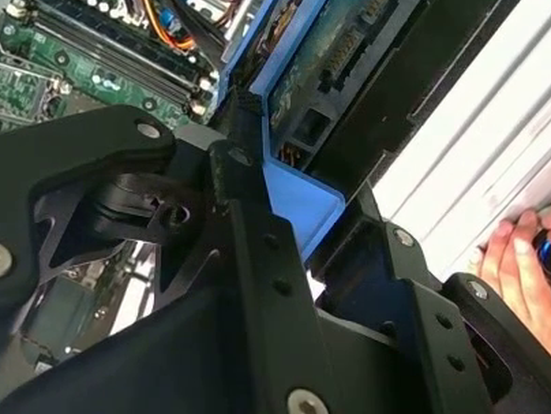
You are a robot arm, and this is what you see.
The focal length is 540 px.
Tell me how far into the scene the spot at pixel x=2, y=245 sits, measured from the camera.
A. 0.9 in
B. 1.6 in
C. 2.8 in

C.

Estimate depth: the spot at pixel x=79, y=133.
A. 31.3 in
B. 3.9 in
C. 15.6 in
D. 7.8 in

B.

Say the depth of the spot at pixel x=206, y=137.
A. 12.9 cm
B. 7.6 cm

A.

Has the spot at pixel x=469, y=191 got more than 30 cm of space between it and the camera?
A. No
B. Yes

B.

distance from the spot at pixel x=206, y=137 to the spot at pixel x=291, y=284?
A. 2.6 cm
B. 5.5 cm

B.

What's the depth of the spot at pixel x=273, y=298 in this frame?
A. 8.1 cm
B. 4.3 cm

A.

